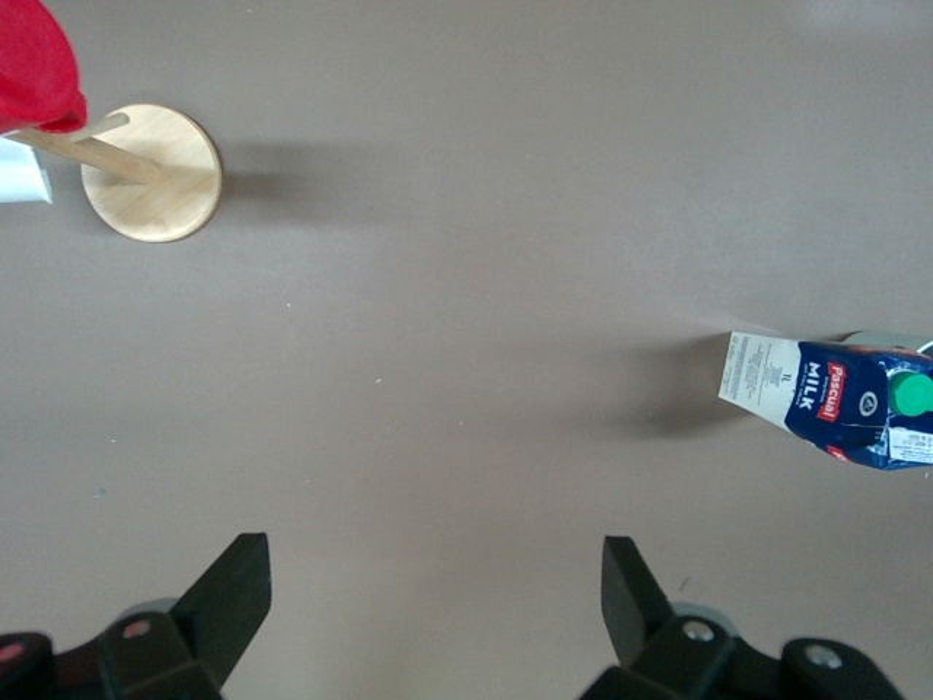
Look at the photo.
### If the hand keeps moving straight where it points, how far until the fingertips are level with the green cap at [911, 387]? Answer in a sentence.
The fingertips would draw level with the green cap at [911, 387] after a forward move of 22.7 cm.

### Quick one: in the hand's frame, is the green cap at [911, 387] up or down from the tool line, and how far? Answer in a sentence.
The up/down move of the end effector in its own frame that lines it up with the green cap at [911, 387] is 2.1 cm up.

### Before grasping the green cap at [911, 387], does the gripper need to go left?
Nope.

